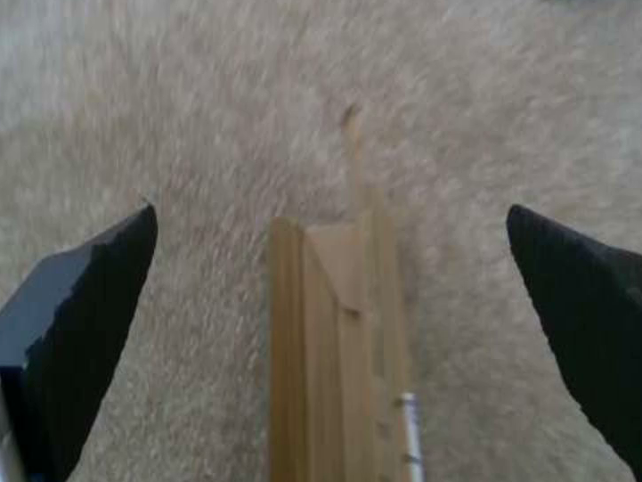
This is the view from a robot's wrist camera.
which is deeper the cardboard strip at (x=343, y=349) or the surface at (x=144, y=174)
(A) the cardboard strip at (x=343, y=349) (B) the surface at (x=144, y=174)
B
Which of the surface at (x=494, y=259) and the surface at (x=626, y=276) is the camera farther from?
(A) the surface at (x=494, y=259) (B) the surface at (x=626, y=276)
A
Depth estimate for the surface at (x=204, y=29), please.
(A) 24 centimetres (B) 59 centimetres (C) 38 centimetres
A
